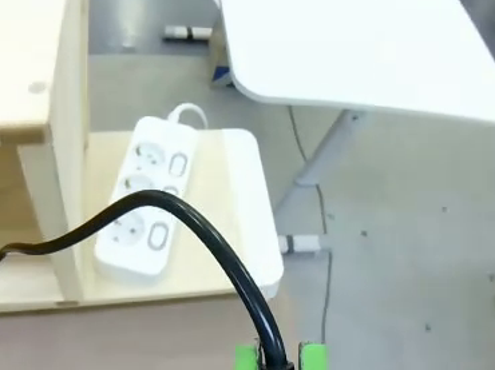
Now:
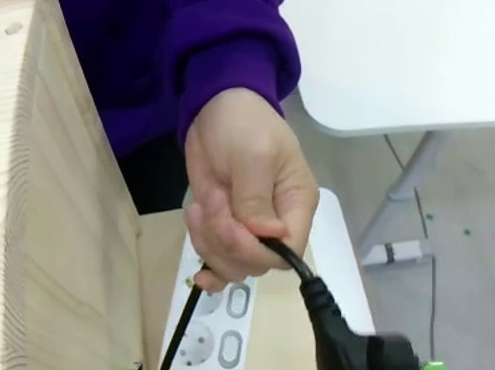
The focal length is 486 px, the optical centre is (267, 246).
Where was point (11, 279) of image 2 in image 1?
[59, 56]
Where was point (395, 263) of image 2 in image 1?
[294, 254]
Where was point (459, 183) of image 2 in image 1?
[361, 188]
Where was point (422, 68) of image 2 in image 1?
[338, 58]
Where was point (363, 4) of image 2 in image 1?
[295, 0]
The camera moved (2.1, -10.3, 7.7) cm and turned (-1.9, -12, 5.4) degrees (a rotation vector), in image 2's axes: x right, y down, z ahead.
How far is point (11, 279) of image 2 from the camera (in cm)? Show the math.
In image 1: (59, 56)
Lens distortion: too large to triangulate
Depth by eye ≈ 14.6 cm
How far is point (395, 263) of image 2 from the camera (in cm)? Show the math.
In image 1: (294, 254)
Lens distortion: small
With the camera's turn undone = (294, 254) rotated by (1.9, 12, -5.4) degrees = (399, 230)
Shift in y = 230 - 263 = -33 px
Pixels from centre = 230 - 246 = -16 px
Depth = (focal length * move down - pixels from centre * move ahead) / shift = (486 * (-10.3) - (-16) * 7.7) / (-33) = (-5005.8 - (-123.2)) / (-33) = -4882.6 / (-33) = 148.0 cm
